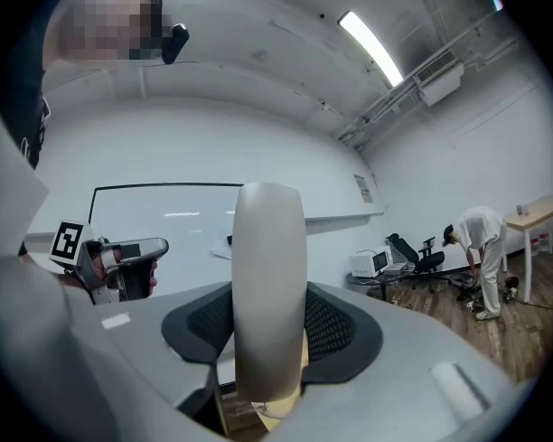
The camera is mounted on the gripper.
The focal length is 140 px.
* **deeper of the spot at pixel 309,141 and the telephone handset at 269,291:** the spot at pixel 309,141
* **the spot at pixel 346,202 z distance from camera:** 5.9 feet
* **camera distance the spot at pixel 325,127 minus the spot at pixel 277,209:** 6.8 feet
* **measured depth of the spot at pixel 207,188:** 2.8 feet
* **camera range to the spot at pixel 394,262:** 7.1 feet
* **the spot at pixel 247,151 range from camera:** 4.2 feet
